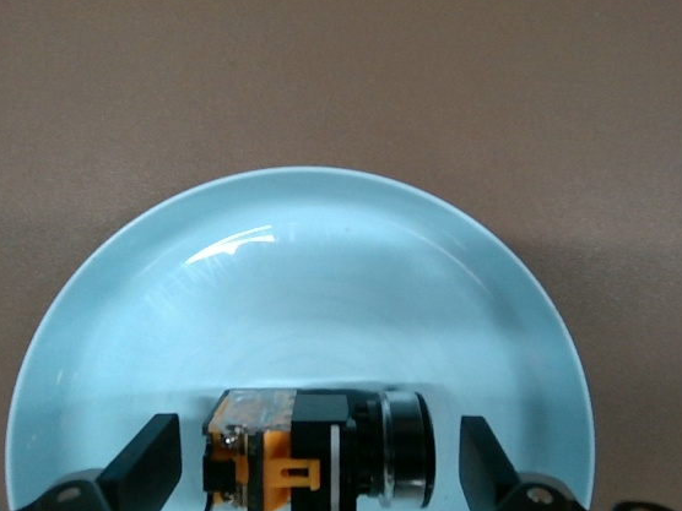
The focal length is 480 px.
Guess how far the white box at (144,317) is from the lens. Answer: I don't see the white box anywhere in the frame.
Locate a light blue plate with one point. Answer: (298,282)
